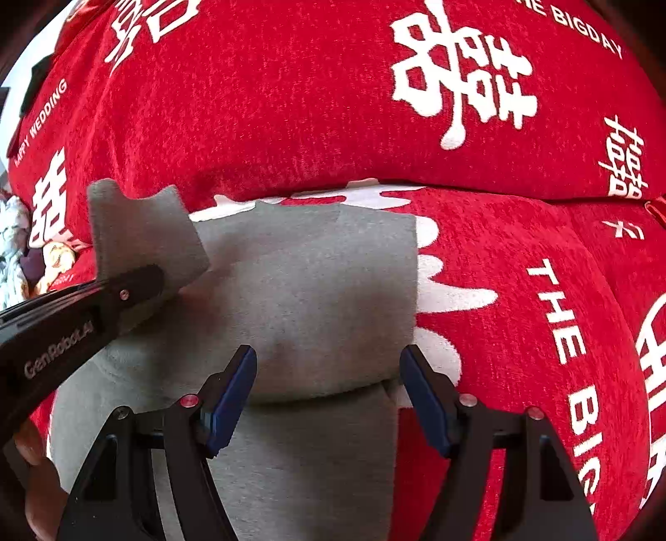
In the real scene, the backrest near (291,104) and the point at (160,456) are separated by 13 in, point to point.
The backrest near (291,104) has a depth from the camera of 8 in.
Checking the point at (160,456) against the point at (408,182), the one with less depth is the point at (160,456).
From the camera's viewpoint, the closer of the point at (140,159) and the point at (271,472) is the point at (271,472).
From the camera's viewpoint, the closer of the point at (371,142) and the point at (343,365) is the point at (343,365).
